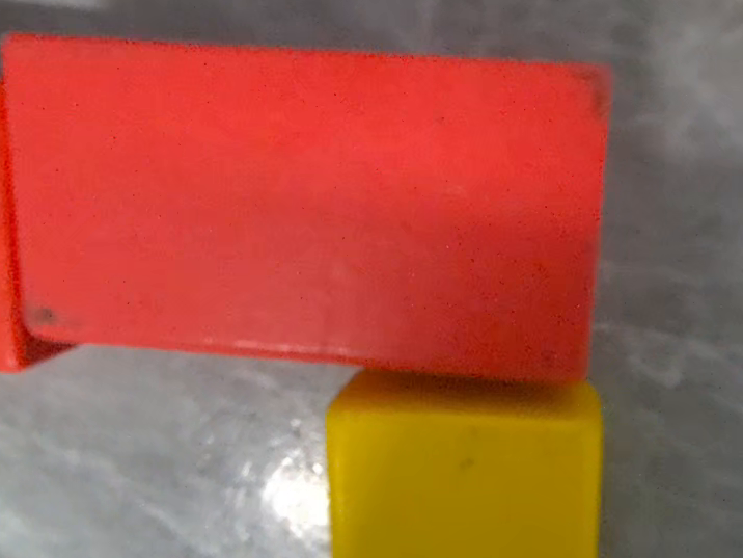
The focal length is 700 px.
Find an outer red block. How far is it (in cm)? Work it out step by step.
Pixel: (291, 205)
Endpoints: (15, 189), (598, 226)
Size in pixels = sqrt((598 - 15)**2 + (226 - 189)**2) = 584 px
Physical size ~ 5.9 cm
Depth = focal length * physical size / size in pixels = 700 * 5.9 / 584 = 7.1 cm
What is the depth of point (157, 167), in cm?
7.0
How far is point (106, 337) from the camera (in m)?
0.074
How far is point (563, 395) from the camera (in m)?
0.075
